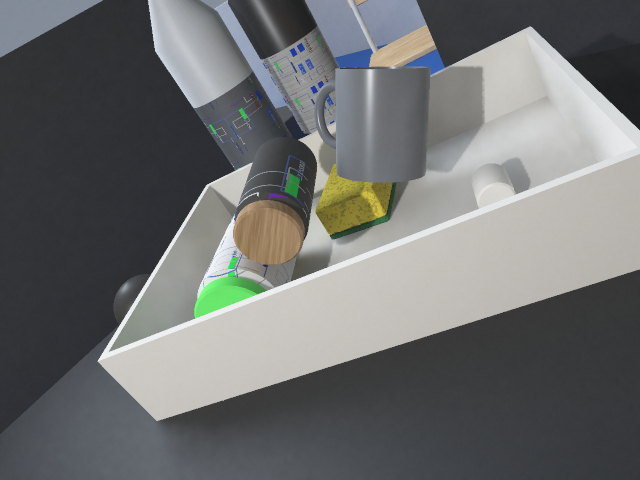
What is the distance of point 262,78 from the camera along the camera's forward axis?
3576 millimetres

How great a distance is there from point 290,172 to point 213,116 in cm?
24.2

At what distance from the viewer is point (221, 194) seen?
0.664 metres

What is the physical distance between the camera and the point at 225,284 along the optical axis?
0.421 m

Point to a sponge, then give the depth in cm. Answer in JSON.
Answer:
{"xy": [353, 205], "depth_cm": 51.2}

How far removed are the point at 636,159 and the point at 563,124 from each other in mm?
226

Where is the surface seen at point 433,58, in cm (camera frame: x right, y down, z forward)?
(79.5, -127.1, 377.1)

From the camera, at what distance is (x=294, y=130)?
2.373 meters

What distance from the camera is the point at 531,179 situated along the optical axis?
1.475 feet

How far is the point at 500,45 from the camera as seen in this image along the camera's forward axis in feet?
1.761

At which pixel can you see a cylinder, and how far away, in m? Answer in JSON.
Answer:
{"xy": [491, 184], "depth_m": 0.417}

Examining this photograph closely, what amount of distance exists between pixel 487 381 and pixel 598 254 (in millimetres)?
100

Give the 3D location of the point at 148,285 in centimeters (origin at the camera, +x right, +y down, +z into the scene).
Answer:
(-15.7, 4.2, 49.2)

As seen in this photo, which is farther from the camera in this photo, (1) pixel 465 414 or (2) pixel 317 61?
(2) pixel 317 61

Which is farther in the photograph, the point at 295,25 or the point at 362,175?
the point at 295,25

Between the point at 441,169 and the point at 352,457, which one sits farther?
the point at 441,169

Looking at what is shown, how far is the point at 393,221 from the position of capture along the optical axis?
51.0 cm

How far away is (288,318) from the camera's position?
1.221 ft

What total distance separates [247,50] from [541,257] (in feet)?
11.347
